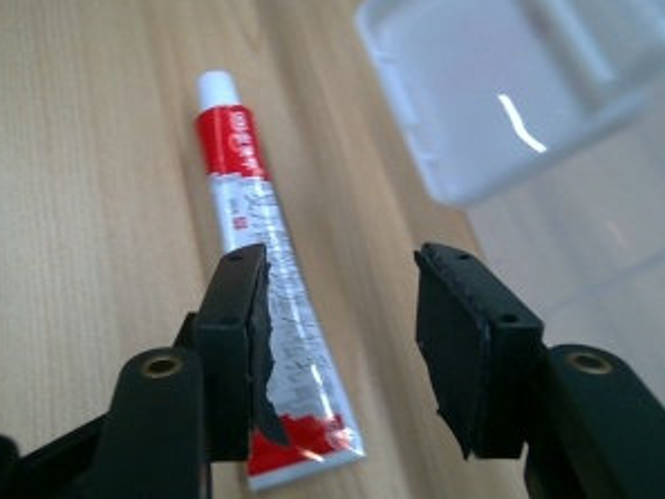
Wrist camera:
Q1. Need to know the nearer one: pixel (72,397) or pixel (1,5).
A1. pixel (72,397)

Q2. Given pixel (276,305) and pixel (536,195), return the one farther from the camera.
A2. pixel (536,195)

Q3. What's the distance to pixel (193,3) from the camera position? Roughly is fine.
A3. 0.20 m

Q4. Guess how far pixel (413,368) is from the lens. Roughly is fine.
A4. 0.16 m

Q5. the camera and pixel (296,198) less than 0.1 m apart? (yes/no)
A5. no

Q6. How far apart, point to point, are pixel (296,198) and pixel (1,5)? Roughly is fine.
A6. 0.14 m

